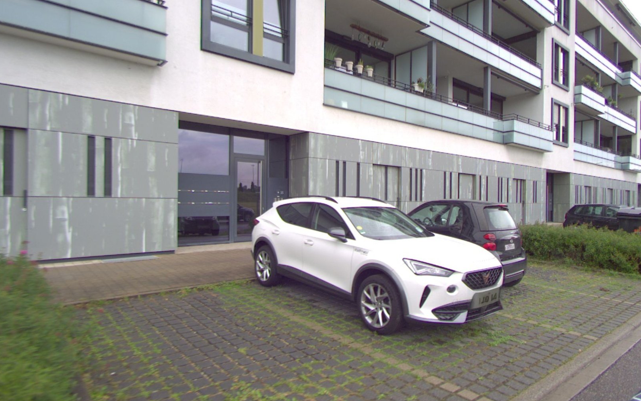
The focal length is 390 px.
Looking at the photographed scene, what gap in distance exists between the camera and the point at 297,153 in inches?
490

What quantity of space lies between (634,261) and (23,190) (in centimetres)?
1283

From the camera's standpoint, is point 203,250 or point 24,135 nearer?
point 24,135

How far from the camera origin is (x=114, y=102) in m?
8.57

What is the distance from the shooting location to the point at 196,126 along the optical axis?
11.5 m

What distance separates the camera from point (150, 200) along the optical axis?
904 cm

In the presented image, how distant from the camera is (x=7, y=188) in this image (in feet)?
25.0

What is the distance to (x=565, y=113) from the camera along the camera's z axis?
24.9m

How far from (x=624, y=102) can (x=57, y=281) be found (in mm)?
46877

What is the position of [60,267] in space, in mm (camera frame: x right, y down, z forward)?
(-4974, 1225, 7632)

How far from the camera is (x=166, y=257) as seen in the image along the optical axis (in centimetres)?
881

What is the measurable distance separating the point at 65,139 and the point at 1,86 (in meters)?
1.30

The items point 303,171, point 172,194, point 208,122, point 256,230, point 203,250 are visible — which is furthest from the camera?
point 303,171

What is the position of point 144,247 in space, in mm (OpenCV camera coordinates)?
(-3968, 1032, 8984)

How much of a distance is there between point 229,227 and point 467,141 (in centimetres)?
1142

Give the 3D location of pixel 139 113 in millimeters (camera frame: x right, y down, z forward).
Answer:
(-4040, -1877, 8923)

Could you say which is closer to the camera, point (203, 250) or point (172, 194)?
point (172, 194)

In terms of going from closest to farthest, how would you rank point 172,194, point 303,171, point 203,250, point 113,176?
1. point 113,176
2. point 172,194
3. point 203,250
4. point 303,171

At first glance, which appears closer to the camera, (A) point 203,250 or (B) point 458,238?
(B) point 458,238

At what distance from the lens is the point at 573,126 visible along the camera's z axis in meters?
25.6

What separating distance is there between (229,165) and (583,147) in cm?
2613

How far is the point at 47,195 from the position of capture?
785 centimetres

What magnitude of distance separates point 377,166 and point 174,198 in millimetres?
7243
